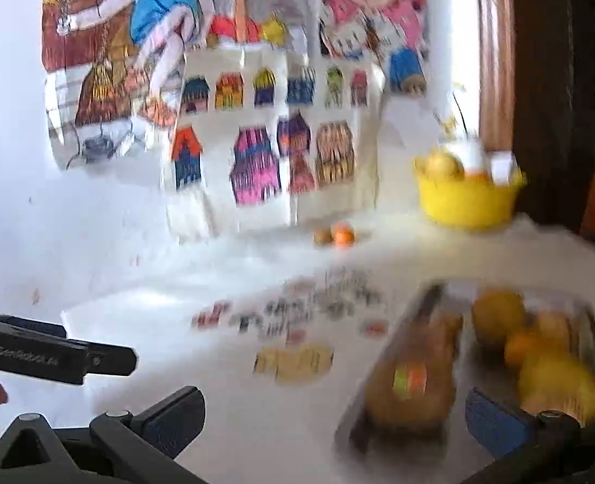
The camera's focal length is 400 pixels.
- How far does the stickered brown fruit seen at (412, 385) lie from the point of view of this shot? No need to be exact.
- It's roughly 10 in from the lens.
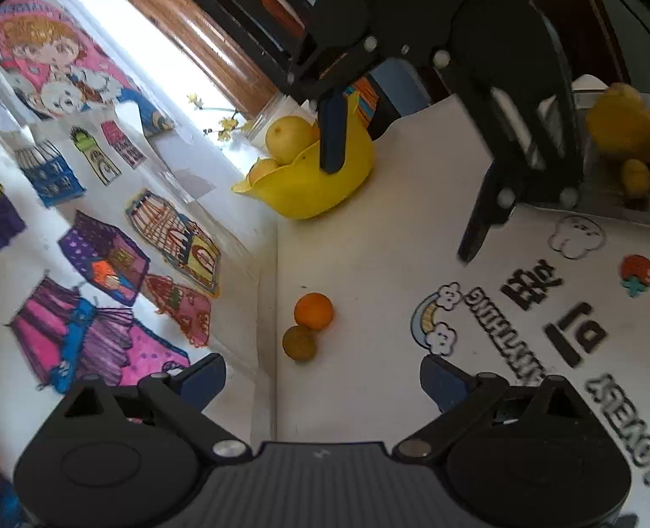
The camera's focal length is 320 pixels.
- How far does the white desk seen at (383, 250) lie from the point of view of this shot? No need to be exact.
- It's roughly 11 in from the lens.
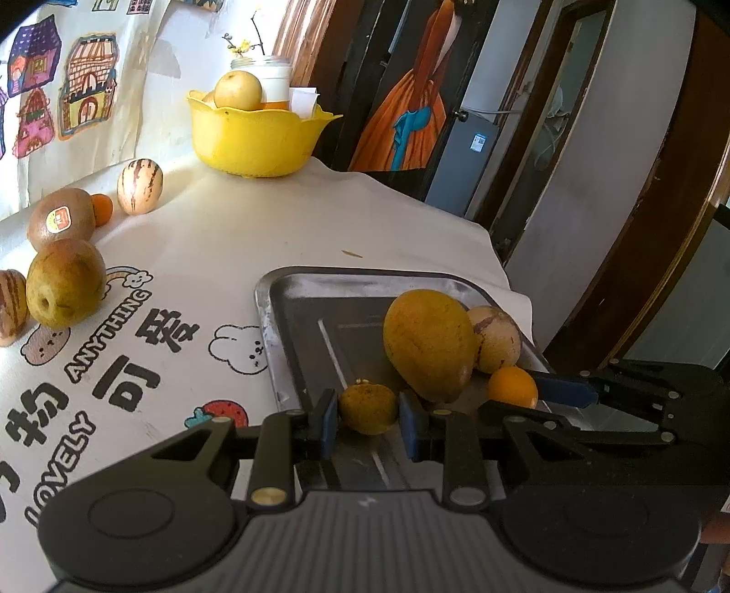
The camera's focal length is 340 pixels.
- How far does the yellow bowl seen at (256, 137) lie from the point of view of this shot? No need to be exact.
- It's roughly 13 in from the lens.
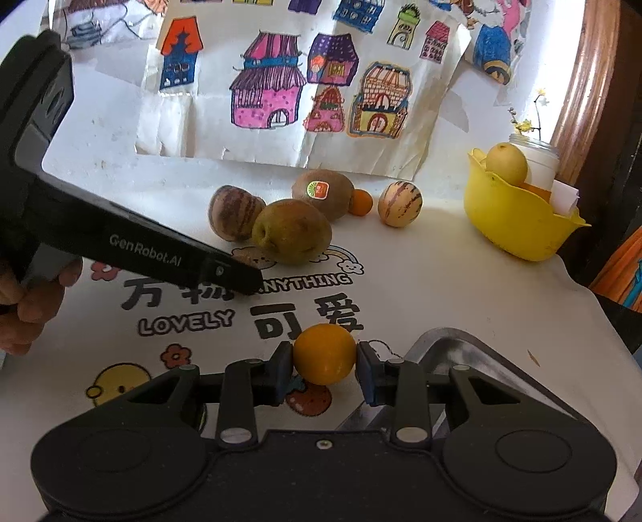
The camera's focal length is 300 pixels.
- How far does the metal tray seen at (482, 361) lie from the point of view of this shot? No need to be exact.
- It's roughly 8 in from the lens.
